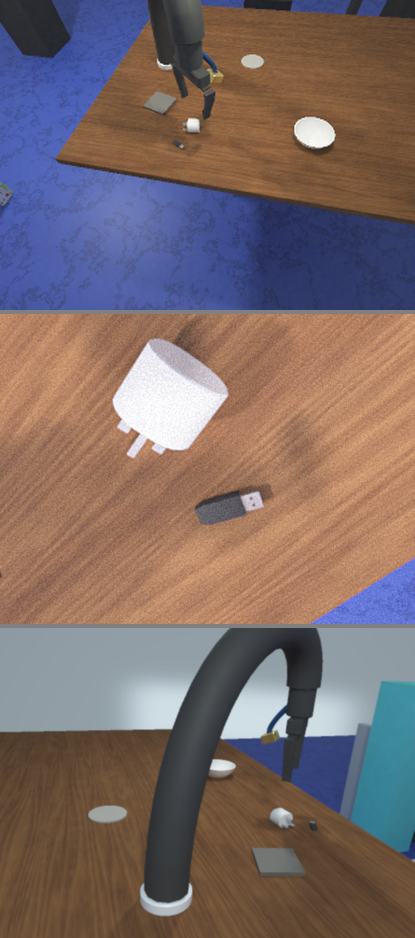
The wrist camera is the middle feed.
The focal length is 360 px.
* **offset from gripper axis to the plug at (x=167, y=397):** 0.027 m left, 0.006 m up
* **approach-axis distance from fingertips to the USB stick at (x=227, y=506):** 0.121 m
